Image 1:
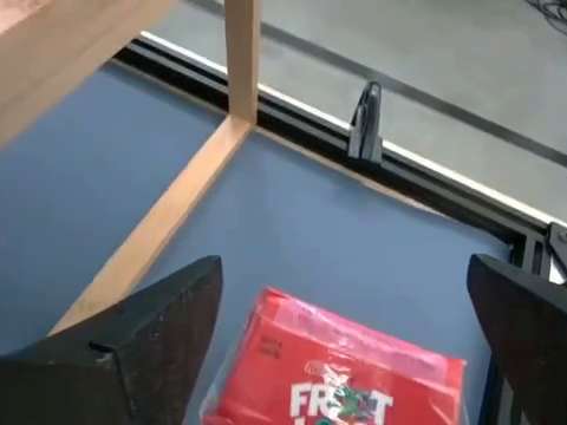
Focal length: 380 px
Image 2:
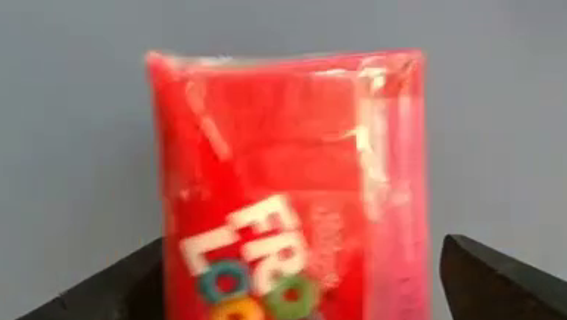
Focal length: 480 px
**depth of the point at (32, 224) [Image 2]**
About 19.7 centimetres.

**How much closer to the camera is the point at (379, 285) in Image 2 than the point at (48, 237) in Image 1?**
18.3 centimetres.

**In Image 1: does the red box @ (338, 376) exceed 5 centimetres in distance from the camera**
Yes.

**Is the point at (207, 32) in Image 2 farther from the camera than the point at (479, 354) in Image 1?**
No.

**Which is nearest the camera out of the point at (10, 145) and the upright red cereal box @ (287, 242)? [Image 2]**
The upright red cereal box @ (287, 242).

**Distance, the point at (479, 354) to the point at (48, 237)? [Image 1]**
About 28.7 centimetres.

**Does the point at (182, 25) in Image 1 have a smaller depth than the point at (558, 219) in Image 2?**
No.

